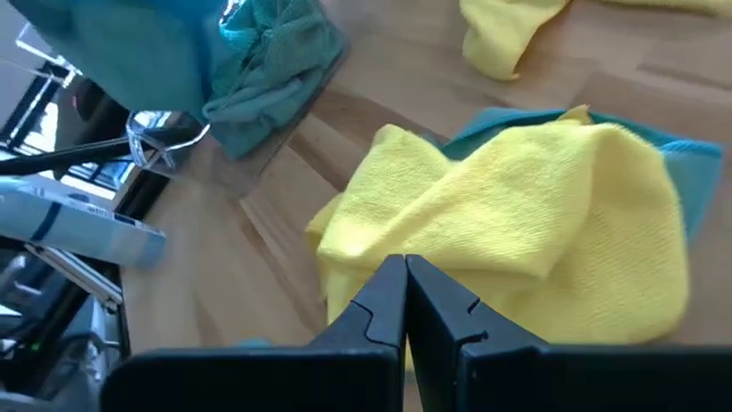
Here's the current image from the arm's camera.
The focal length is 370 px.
### Figure out whether the spot at pixel (448,394) or the spot at pixel (627,258) is nearer the camera.
(1) the spot at pixel (627,258) (2) the spot at pixel (448,394)
2

### In this picture, how far from the camera is the spot at pixel (517,190)?
(1) 17.4 cm (2) 8.7 cm (3) 34.8 cm (4) 69.6 cm
1

### Is the spot at pixel (235,171) located more distant from the camera compared to the spot at pixel (555,319)?
(1) No (2) Yes
2

### Depth estimate for the spot at pixel (482,239), please.
(1) 16.8 cm (2) 8.5 cm (3) 33.4 cm
1

### In this photo, does the spot at pixel (550,302) lie less than 24 cm from the point the shot was taken from?
(1) No (2) Yes
2

